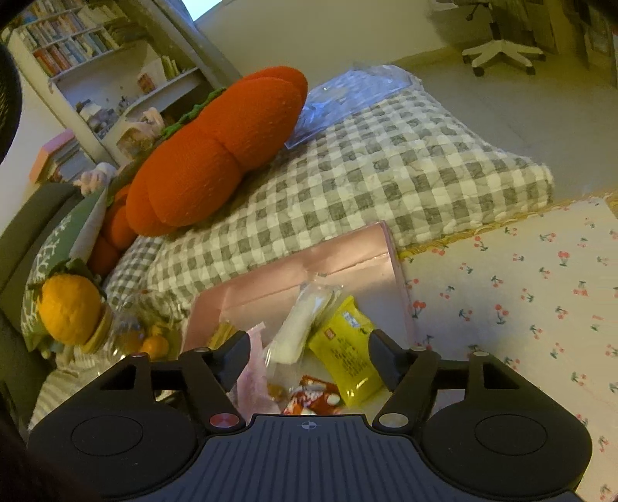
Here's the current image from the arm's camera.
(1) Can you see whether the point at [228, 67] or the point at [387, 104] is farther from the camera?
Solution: The point at [228, 67]
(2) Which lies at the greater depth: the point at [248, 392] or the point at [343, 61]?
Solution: The point at [343, 61]
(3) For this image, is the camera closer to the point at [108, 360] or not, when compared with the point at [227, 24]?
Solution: Yes
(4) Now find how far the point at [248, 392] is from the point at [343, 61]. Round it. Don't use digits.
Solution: Two hundred ten centimetres
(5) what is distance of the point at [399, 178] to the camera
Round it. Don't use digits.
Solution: Twenty-eight centimetres
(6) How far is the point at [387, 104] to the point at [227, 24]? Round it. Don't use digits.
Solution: One hundred ninety-five centimetres
